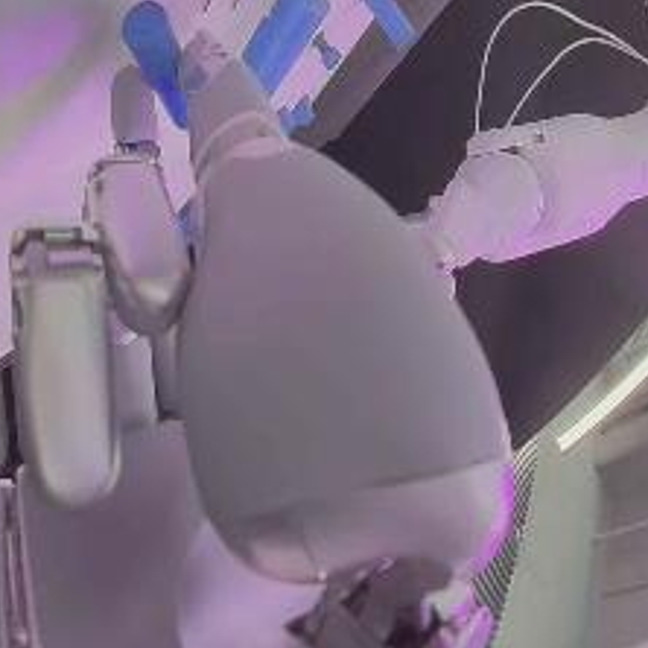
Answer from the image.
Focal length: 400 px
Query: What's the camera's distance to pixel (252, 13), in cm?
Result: 14.1 cm.
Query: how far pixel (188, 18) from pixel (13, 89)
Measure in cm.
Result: 6.5 cm.
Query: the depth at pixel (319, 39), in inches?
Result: 9.0 in.
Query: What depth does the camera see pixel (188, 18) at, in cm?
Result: 11.4 cm.
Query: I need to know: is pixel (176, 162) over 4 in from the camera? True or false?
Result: True.
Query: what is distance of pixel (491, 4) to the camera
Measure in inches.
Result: 23.3 in.
